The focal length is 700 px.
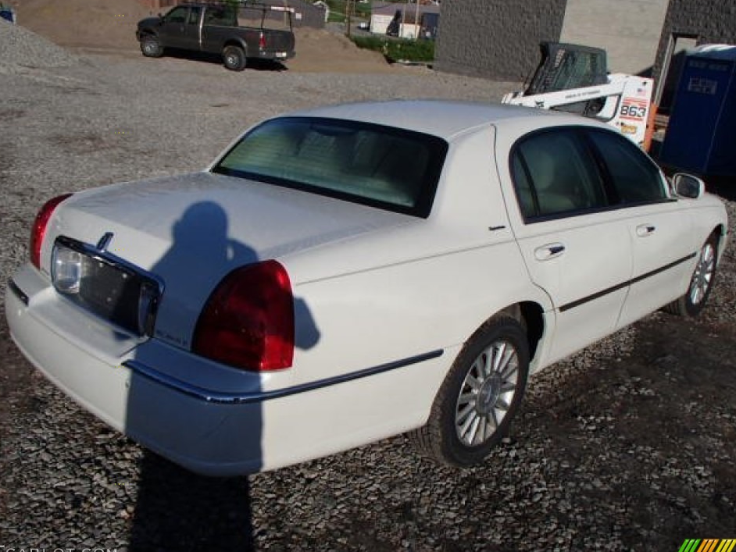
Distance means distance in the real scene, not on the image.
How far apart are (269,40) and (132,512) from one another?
21611mm

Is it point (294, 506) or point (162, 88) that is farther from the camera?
point (162, 88)

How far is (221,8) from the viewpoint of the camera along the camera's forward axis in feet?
76.3

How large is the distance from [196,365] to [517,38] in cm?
2747

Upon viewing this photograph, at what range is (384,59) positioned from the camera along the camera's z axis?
33.0 metres

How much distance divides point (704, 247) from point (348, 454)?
10.8ft

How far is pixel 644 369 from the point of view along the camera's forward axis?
4313 millimetres

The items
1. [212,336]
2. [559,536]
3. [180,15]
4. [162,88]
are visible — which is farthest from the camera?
[180,15]

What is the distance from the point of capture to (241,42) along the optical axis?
73.4ft

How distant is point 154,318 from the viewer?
248cm

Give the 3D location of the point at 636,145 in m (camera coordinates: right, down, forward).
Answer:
(1.70, -0.83, 4.44)

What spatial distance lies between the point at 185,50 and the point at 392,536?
79.4 ft

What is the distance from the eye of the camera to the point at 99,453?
302 centimetres

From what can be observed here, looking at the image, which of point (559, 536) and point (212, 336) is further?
point (559, 536)

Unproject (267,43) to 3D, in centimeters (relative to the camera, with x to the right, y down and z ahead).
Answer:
(-324, -750, 2244)

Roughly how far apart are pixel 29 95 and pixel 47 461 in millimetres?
12669

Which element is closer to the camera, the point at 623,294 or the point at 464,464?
the point at 464,464

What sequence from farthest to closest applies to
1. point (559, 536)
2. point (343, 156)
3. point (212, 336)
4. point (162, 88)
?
point (162, 88), point (343, 156), point (559, 536), point (212, 336)

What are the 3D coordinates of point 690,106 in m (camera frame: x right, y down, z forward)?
(5.09, -2.68, 11.09)

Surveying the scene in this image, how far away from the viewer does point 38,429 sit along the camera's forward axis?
10.3ft

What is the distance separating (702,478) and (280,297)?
2217mm

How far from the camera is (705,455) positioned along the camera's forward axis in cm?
343

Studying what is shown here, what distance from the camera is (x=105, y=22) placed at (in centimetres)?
3182
